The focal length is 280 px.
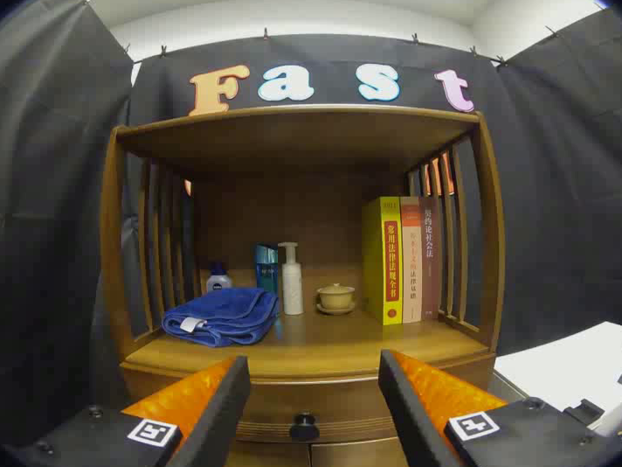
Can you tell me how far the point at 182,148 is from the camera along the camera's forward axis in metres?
0.449

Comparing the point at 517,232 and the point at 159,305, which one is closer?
the point at 159,305

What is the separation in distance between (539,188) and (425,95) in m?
0.602

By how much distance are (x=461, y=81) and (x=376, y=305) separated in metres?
1.012

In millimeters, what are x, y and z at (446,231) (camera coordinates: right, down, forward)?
(273, -6, 520)

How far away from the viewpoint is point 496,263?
344mm

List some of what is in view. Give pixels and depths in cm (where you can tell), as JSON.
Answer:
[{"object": "white pump bottle", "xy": [292, 278], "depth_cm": 65.7}, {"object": "folded blue towel", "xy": [223, 316], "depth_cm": 44.6}, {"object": "drawer", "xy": [306, 403], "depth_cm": 31.0}, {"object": "small lidded cup", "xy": [336, 297], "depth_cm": 62.2}, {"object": "small bottle", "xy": [218, 278], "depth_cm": 63.3}, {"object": "wooden cabinet", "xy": [300, 453]}]

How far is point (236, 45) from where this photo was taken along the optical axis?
0.821m

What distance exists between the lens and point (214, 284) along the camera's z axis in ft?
2.069

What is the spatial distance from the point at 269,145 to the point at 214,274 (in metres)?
0.371

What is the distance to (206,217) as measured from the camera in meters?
0.711

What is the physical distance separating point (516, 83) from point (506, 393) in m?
1.353

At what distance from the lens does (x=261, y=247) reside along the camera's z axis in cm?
65.2

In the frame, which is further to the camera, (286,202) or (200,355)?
(286,202)

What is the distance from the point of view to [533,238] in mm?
805

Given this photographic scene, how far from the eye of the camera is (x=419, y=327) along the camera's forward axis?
1.628 ft

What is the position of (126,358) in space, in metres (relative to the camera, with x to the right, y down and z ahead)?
(-0.283, 0.216, 0.317)
